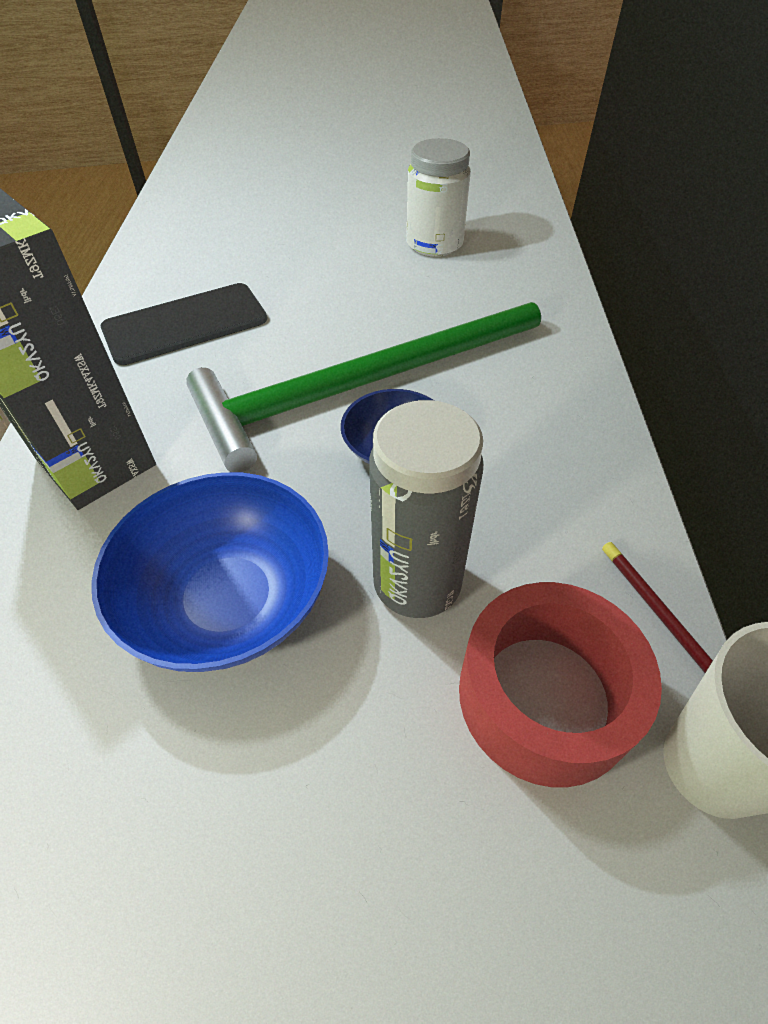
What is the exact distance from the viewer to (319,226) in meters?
0.736

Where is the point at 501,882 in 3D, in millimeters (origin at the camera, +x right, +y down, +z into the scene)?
(61, 192, 312)

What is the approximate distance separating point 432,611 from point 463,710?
0.065 m

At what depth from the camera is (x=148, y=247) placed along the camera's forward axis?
0.707 m

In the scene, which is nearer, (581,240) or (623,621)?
(623,621)

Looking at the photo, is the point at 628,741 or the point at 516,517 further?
the point at 516,517

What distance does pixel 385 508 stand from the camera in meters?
0.322

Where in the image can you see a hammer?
(337, 380)

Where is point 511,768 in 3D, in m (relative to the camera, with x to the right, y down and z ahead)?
(0.072, 0.144, 0.338)

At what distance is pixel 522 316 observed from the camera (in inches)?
22.84

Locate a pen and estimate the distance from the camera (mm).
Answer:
(658, 607), 401 mm

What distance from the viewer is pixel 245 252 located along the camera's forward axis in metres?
0.699

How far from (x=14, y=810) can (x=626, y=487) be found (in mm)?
460

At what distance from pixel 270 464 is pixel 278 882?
29.6 centimetres

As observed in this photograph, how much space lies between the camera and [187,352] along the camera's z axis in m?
0.585

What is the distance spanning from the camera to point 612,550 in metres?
0.429

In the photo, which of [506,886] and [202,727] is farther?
[202,727]

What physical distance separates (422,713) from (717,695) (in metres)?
0.164

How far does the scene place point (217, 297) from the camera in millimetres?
628
